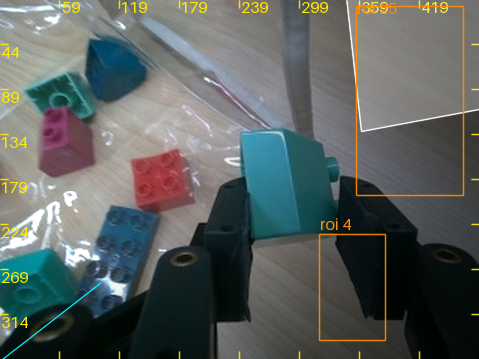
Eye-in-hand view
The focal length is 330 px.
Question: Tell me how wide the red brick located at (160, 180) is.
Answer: 3.8cm

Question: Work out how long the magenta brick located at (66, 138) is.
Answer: 4.4cm

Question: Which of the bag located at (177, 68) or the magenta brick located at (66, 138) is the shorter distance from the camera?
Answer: The magenta brick

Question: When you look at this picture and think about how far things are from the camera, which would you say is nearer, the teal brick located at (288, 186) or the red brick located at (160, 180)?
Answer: The teal brick

